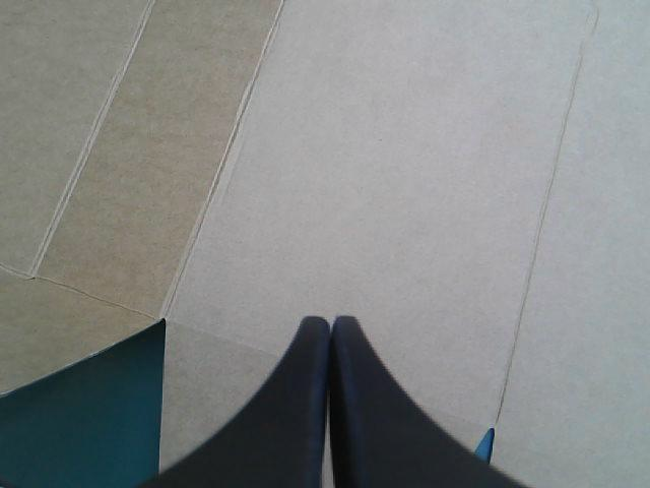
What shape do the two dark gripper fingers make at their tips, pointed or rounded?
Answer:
Rounded, narrow tips
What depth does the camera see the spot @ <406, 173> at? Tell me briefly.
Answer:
It's about 29.7 cm away.
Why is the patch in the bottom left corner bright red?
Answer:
The patch in the bottom left corner is actually dark teal, not bright red.
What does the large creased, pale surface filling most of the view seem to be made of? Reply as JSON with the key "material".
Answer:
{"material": "cardboard"}
